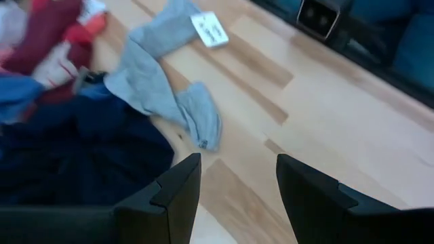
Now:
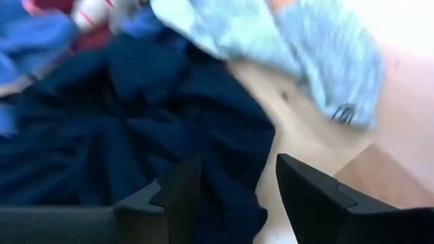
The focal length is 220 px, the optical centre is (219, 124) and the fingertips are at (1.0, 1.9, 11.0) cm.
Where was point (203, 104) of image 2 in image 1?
[135, 140]
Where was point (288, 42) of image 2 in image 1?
[181, 109]
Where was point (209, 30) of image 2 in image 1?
[139, 99]
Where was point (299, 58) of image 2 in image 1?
[186, 118]
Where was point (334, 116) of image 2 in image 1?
[199, 145]
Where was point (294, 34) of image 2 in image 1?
[184, 106]
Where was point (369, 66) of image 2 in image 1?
[214, 124]
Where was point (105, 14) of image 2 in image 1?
[65, 81]
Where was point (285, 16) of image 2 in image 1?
[179, 96]
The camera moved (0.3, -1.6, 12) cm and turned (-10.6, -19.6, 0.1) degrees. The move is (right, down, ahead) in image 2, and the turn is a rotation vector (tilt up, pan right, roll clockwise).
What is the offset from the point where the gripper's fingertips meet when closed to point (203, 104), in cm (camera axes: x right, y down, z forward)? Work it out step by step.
In image 1: (135, 140)
Lens distortion: small
With the camera's turn undone = (135, 140) rotated by (10.6, 19.6, -0.1) degrees = (214, 99)
Disparity in x = 214 - 203 = 11 px
Pixels from centre = 214 - 219 = -5 px
Depth = (focal length * move right - pixels from centre * move ahead) / disparity = (220 * 0.3 - (-5) * 12) / 11 = (66 - (-60)) / 11 = 126 / 11 = 11.5 cm
Right of the camera = (x - centre x) * depth / focal length = (203 - 219) * 11.5 / 220 = -0.8 cm
Down from the camera = (y - centre y) * depth / focal length = (104 - 124) * 11.5 / 220 = -1.0 cm
From the fingertips = (right, down, depth) - fingertips = (-0.8, -1.0, 11.5) - (1.0, 1.9, 11.0) = (-1.8, -2.9, 0.5) cm
Between the fingers? no
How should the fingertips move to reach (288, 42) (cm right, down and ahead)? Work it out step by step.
In image 1: (181, 109)
Lens distortion: small
With the camera's turn undone = (181, 109) rotated by (10.6, 19.6, -0.1) degrees = (257, 67)
Disparity in x = 257 - 288 = -31 px
Pixels from centre = 257 - 219 = 38 px
Depth = (focal length * move right - pixels from centre * move ahead) / disparity = (220 * 0.3 - 38 * 12) / (-31) = (66 - 456) / (-31) = -390 / (-31) = 12.6 cm
Right of the camera = (x - centre x) * depth / focal length = (288 - 219) * 12.6 / 220 = 4.0 cm
Down from the camera = (y - centre y) * depth / focal length = (42 - 124) * 12.6 / 220 = -4.7 cm
From the fingertips = (right, down, depth) - fingertips = (4.0, -4.7, 12.6) - (1.0, 1.9, 11.0) = (3.0, -6.6, 1.6) cm
Between the fingers? no
